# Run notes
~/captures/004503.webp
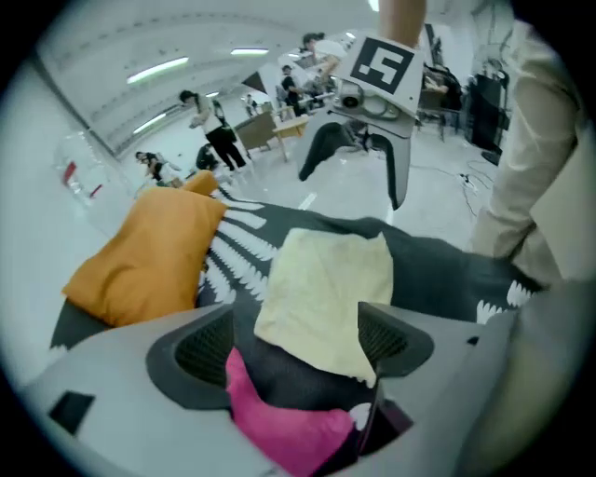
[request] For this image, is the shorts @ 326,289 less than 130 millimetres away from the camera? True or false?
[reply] False
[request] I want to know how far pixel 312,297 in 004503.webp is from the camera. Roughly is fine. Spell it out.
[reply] Two hundred eighteen millimetres
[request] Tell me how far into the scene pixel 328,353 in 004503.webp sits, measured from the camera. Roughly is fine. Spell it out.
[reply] One hundred sixty-six millimetres
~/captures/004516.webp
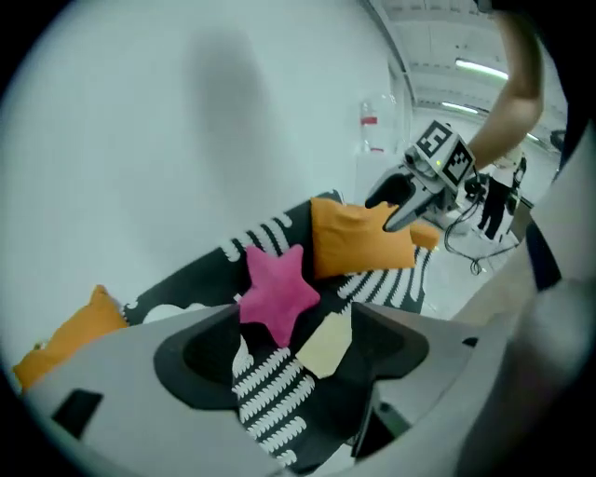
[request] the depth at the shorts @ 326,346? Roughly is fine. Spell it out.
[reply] Four hundred four millimetres
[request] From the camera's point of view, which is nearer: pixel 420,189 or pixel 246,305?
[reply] Pixel 420,189
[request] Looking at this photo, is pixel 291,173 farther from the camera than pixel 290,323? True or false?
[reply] True
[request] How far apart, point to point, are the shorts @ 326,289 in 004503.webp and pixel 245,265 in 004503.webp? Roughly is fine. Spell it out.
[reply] Two hundred six millimetres
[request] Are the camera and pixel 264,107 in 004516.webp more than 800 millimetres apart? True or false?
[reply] False
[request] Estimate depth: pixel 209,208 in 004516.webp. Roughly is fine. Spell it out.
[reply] Four hundred thirteen millimetres
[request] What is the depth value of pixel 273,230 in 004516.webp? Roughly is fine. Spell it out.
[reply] Five hundred sixty-nine millimetres
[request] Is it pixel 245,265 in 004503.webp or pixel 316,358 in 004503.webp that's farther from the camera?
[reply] Pixel 245,265 in 004503.webp
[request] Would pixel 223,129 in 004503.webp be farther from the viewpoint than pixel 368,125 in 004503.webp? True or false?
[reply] True
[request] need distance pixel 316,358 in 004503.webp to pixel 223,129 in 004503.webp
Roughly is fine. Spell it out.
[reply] Three thousand thirty-five millimetres
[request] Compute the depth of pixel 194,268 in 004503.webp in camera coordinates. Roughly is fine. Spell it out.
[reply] Three hundred eight millimetres
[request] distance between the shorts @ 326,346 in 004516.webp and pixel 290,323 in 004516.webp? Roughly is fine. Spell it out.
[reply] One hundred forty-eight millimetres
